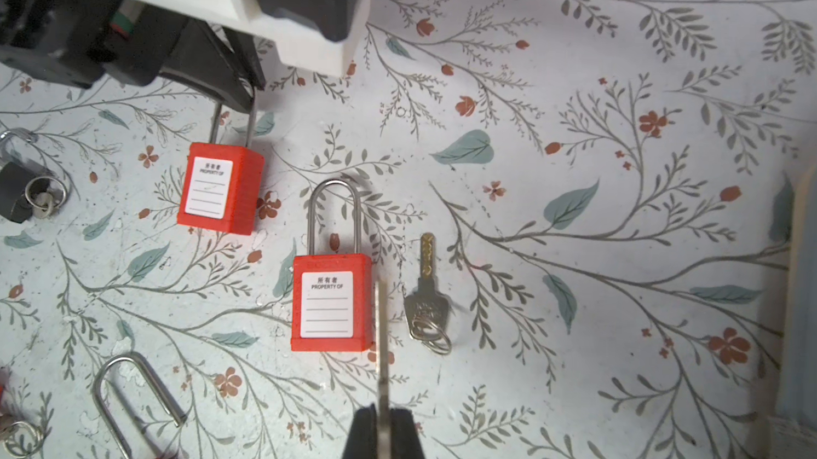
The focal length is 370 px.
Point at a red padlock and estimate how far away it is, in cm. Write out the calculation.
Pixel: (222, 179)
Edges: (189, 155), (262, 168)
Size in the image = √((262 - 189)² + (168 - 155)²) = 74 px
Actual size ≈ 4.2 cm
Depth = focal length · actual size / size in the image = 370 · 4.2 / 74 = 21.0 cm
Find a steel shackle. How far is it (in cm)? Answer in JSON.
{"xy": [335, 181], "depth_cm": 20.6}
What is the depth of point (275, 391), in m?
0.20
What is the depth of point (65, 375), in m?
0.22
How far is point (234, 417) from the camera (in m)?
0.20
